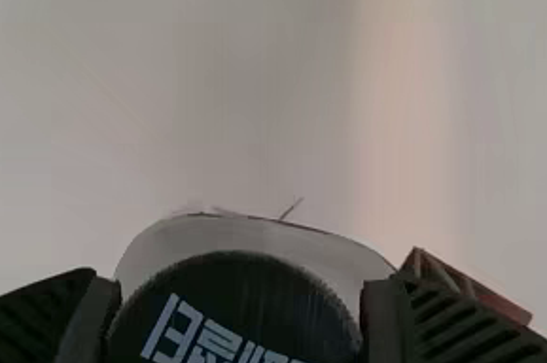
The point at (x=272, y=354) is 215 millimetres above the work surface.
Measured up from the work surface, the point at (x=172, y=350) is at 216 millimetres.
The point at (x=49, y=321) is 216 millimetres above the work surface.
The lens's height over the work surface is 322 millimetres.
